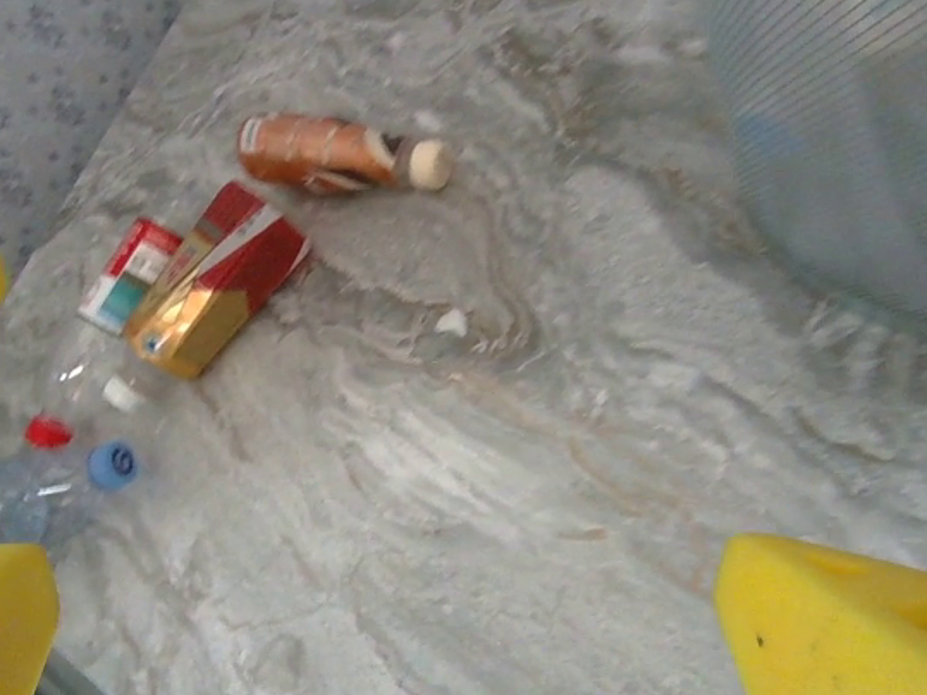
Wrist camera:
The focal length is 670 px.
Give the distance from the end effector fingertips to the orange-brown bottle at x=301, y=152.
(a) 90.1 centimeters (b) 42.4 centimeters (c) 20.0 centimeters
(b) 42.4 centimeters
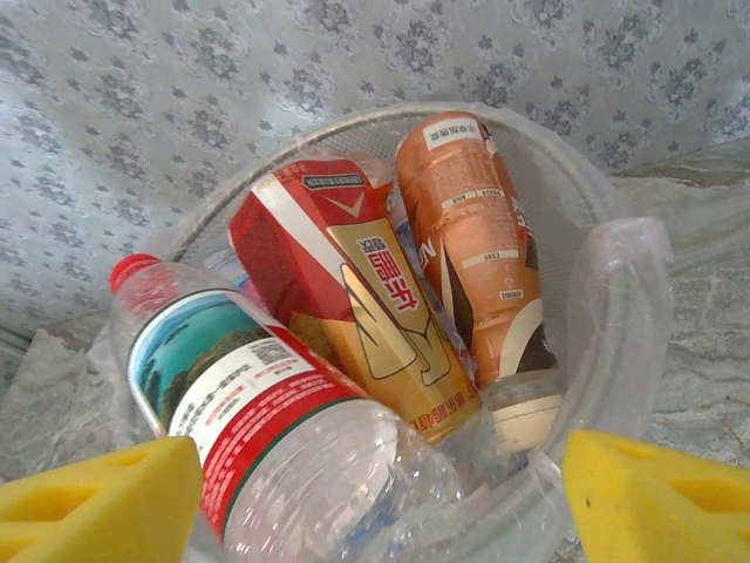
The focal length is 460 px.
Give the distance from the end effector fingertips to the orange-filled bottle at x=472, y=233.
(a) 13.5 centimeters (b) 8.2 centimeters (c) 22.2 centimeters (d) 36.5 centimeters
(a) 13.5 centimeters
